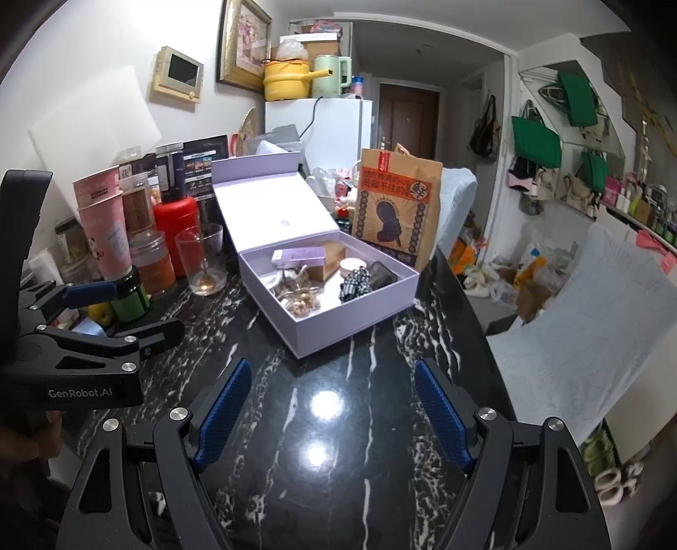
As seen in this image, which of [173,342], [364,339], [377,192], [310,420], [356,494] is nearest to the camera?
[173,342]

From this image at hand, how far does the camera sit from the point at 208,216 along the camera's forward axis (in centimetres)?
53.4

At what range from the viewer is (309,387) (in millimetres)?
281

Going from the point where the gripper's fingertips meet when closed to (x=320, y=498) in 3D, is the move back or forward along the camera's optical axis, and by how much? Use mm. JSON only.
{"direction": "forward", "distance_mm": 44}

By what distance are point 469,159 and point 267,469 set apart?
298.3 centimetres

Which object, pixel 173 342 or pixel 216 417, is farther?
pixel 173 342

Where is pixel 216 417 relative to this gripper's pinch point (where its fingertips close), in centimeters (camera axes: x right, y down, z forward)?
(-4.2, 0.9, -5.2)

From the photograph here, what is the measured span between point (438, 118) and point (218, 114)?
356.8 centimetres

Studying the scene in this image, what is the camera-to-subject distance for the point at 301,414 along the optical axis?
24.9 centimetres

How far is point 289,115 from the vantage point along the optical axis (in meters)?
1.002

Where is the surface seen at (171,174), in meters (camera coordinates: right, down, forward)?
(-0.303, -0.214, 0.385)

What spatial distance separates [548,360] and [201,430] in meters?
0.854

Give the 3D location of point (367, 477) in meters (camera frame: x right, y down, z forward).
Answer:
(0.031, 0.172, 0.192)

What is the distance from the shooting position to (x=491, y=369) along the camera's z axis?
0.977ft

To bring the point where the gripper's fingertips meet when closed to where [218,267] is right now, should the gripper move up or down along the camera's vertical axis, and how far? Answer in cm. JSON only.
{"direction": "up", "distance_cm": 7.3}

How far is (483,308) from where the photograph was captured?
1642mm

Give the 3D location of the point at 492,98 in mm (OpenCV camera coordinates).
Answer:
(1381, -1648, 1487)

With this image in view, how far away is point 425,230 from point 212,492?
486 millimetres

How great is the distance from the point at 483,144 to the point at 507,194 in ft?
1.665

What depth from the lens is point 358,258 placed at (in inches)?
20.17

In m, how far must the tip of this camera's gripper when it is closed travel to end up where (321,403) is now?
0.161

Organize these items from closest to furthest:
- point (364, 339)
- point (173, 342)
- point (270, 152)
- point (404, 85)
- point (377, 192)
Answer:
point (173, 342)
point (364, 339)
point (377, 192)
point (270, 152)
point (404, 85)

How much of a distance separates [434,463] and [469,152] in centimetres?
294.1

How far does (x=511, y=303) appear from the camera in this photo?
65.27 inches

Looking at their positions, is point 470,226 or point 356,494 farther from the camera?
point 470,226

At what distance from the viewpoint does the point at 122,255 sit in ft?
1.017

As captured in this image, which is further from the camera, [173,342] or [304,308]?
[304,308]
